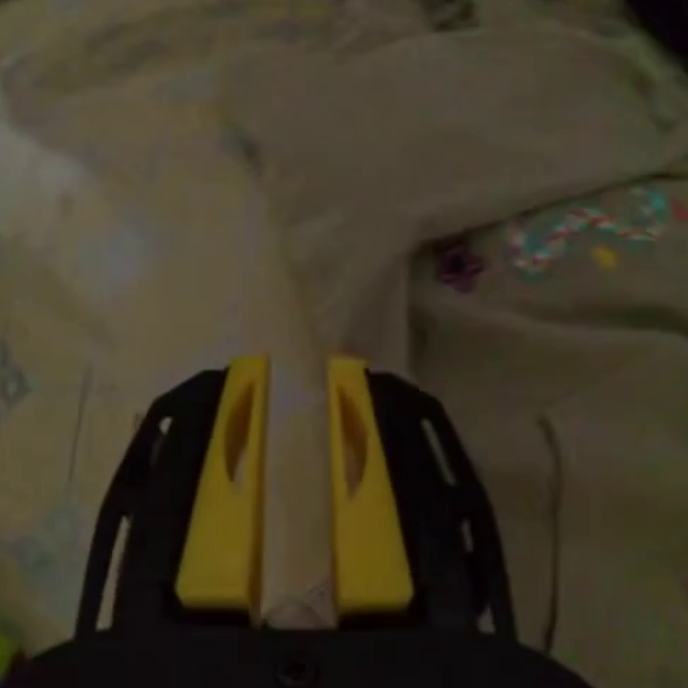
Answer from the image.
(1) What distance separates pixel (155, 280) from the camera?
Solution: 26.7cm
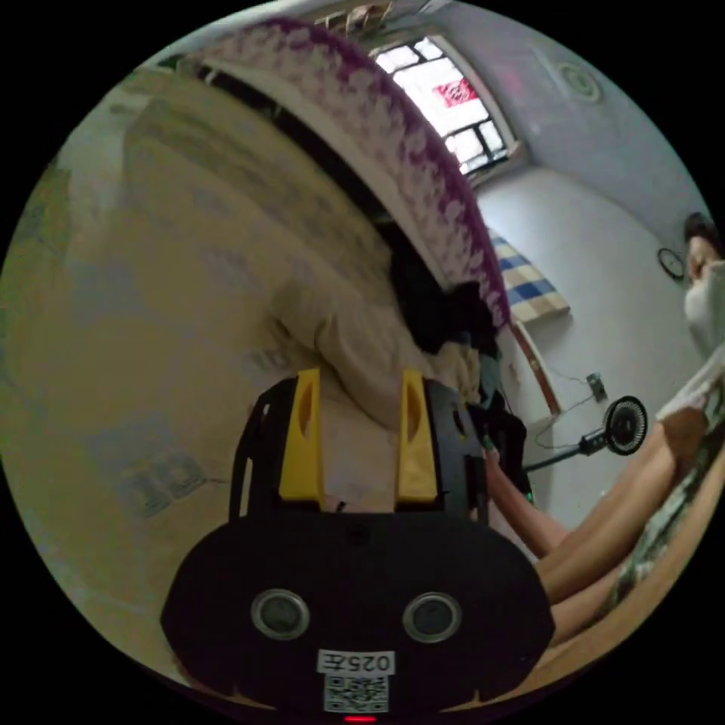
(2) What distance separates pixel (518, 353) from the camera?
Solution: 100.4cm
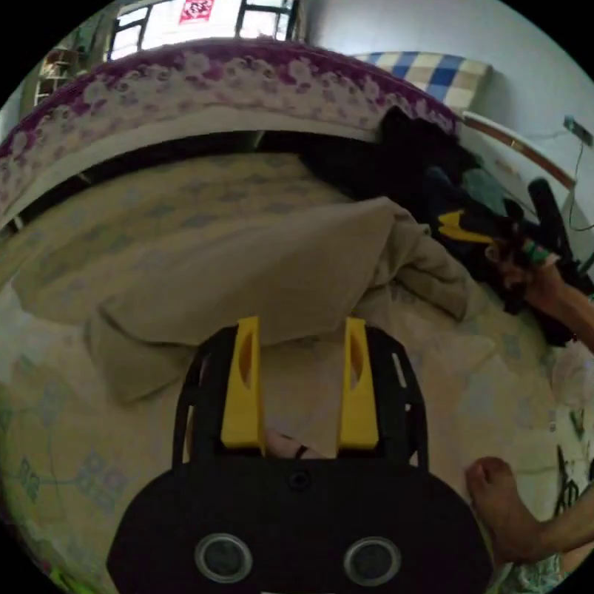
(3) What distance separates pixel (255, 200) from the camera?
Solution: 52.4cm
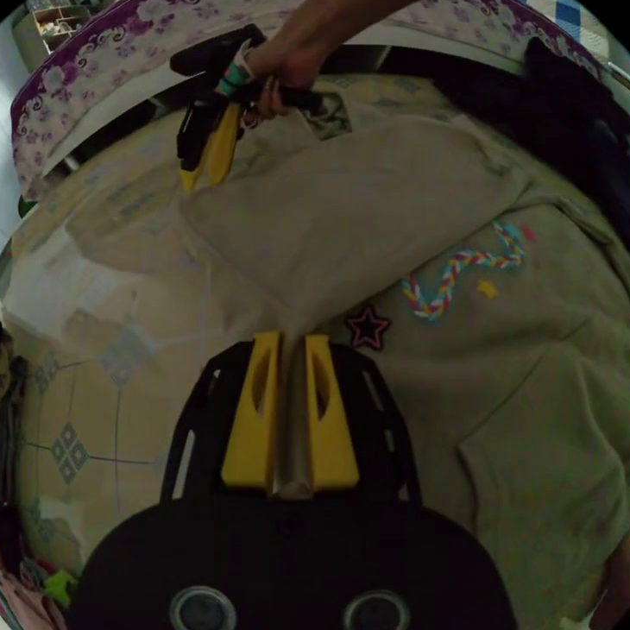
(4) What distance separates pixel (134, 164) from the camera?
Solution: 43.6cm
